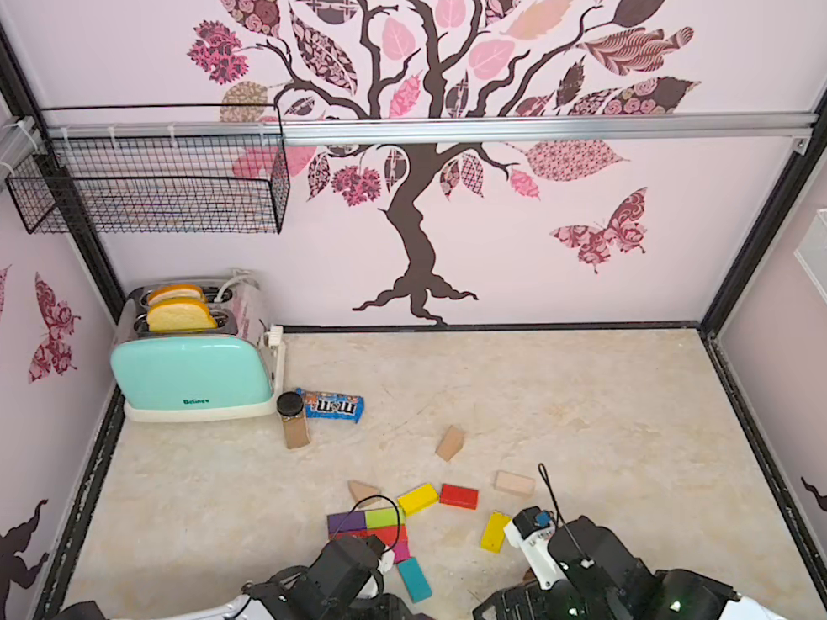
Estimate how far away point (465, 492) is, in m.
1.01
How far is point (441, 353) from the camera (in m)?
1.20
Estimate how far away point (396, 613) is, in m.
0.76
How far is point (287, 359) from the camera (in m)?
1.17
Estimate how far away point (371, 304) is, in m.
1.24
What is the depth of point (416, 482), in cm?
100.3
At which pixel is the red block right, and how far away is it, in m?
(453, 496), 0.985 m
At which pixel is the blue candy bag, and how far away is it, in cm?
(323, 405), 110.0 cm
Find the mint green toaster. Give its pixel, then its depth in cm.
(190, 348), 97.6 cm
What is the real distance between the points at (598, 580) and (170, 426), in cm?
79.2
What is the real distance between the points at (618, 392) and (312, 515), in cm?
60.4
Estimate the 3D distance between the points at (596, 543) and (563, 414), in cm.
52.2
